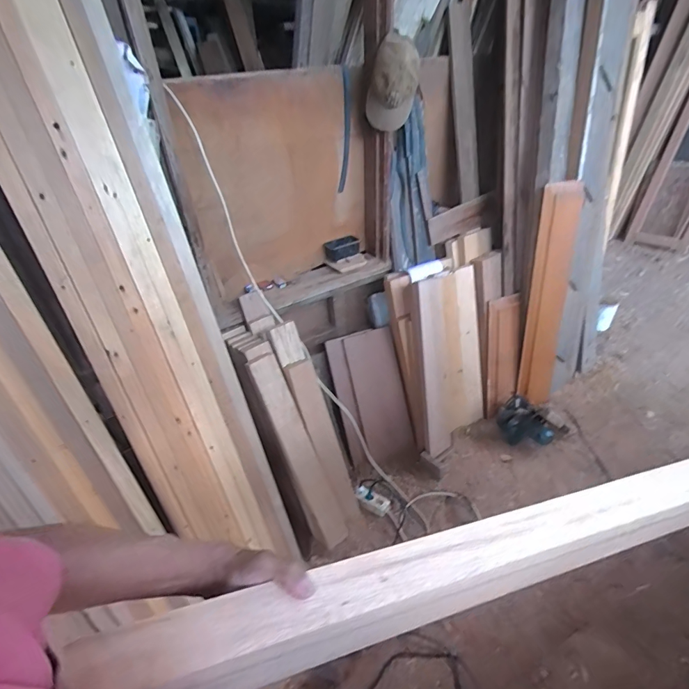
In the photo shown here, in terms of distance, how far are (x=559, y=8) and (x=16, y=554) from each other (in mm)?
1943

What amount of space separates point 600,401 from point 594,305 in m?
0.50

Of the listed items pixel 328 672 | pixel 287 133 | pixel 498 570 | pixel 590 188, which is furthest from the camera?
pixel 590 188

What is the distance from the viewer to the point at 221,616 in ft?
1.25

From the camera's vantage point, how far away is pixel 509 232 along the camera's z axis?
67.33 inches

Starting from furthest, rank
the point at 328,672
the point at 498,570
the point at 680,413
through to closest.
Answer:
the point at 680,413 → the point at 328,672 → the point at 498,570

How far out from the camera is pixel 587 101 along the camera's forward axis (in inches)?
56.16

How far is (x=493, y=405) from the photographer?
73.43 inches

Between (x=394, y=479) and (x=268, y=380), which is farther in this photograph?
(x=394, y=479)

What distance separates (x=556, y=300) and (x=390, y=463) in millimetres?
1025

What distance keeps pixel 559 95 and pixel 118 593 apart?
1859 mm

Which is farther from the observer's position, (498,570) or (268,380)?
(268,380)

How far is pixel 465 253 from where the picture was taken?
170.0 centimetres

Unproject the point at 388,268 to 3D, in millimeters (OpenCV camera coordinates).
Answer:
(192, -331, 1714)

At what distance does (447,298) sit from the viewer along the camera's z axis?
5.507 feet

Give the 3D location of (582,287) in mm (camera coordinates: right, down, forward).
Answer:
(1114, -265, 1843)

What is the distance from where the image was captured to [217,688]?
0.39 m

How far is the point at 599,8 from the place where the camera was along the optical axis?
1.30 metres

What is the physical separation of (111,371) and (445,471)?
131.3 centimetres

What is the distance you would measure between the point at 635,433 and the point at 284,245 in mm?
1822

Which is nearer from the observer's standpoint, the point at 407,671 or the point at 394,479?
the point at 407,671

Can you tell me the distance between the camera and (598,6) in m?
1.30

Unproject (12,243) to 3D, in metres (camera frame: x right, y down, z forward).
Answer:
(-0.723, -0.221, 0.860)
